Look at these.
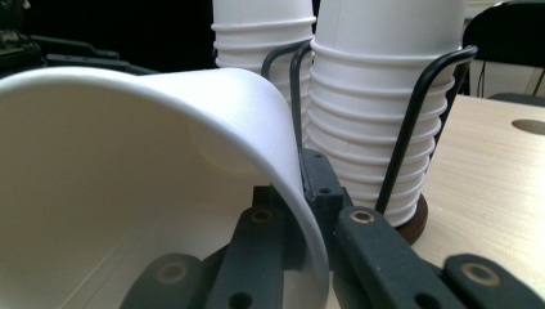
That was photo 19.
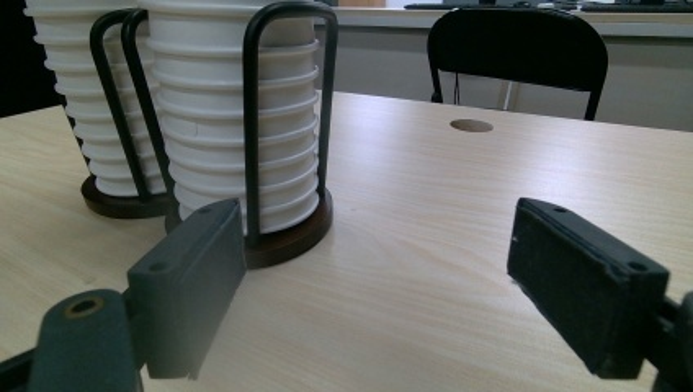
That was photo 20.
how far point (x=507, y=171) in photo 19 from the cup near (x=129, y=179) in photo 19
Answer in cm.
I get 32.9 centimeters.
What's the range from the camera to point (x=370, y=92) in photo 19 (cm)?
Estimated at 14.8 centimeters.
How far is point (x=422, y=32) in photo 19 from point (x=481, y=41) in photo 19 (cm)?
Estimated: 95.6 centimeters.
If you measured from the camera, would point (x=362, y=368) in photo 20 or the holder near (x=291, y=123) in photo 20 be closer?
Point (x=362, y=368) in photo 20 is in front.
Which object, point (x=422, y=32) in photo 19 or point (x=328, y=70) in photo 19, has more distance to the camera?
Point (x=328, y=70) in photo 19 is further away.
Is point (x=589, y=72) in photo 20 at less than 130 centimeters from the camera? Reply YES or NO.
YES
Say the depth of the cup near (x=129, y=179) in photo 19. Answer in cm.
The camera is 12.3 centimeters from the cup near (x=129, y=179) in photo 19.
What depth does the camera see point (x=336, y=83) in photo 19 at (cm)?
15.9 centimeters.
